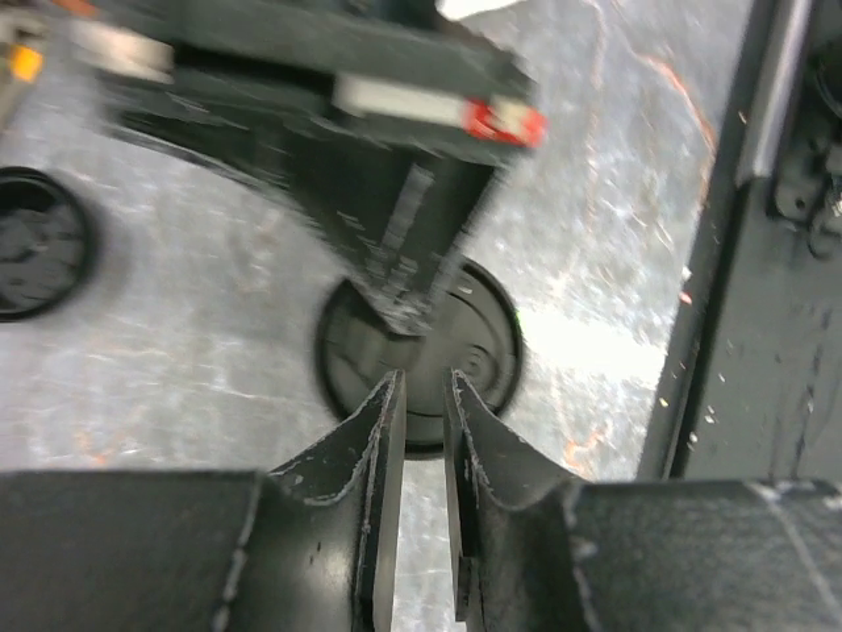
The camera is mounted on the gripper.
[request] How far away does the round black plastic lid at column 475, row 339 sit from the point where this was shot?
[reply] ~19.8 centimeters
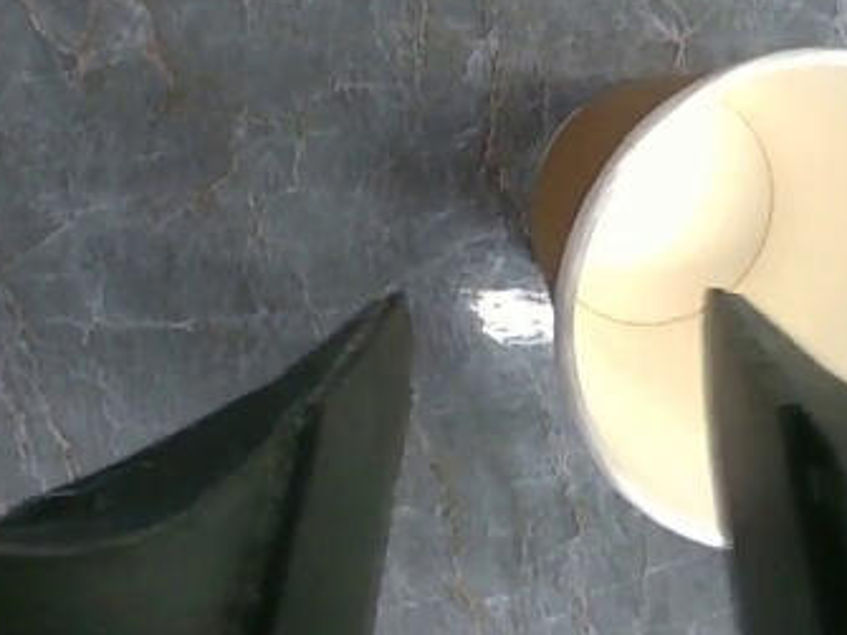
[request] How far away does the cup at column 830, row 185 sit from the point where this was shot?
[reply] ~21.5 centimeters
